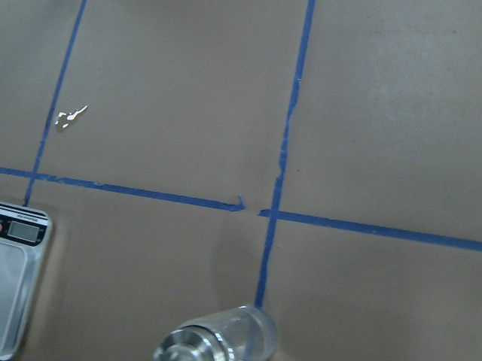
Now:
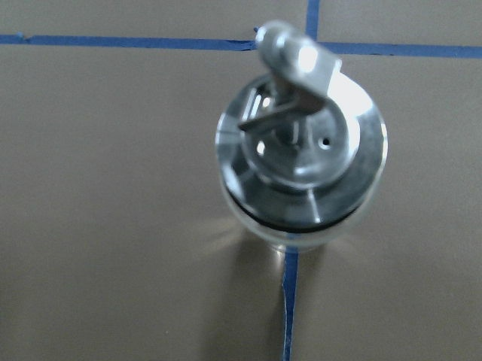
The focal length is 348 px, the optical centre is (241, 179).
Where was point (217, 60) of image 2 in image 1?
[212, 216]
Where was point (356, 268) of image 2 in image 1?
out of view
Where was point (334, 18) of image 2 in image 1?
[293, 192]
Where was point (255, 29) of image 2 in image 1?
[239, 196]
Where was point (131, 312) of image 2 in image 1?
out of view
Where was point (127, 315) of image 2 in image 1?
out of view
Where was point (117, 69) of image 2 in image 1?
[151, 214]
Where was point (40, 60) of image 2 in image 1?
[107, 202]
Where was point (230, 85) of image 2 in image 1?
[219, 235]
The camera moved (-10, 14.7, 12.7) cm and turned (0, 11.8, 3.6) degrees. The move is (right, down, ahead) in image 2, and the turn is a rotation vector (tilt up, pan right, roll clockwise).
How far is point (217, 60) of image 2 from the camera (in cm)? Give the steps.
Match in image 1: (212, 216)
Lens distortion: small
With the camera's turn undone = (212, 216) rotated by (0, -11.8, -3.6) degrees = (140, 222)
Disparity in y = 222 - 60 = 162 px
Pixels from centre = 222 - 179 = 43 px
Depth = (focal length · move down - pixels from centre · move ahead) / disparity = (348 · 14.7 - 43 · 12.7) / 162 = (5115.6 - 546.1) / 162 = 4569.5 / 162 = 28.2 cm
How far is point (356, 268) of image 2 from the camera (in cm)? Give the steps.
Match in image 1: out of view, so can't triangulate
Depth by eye ≈ 23.9 cm
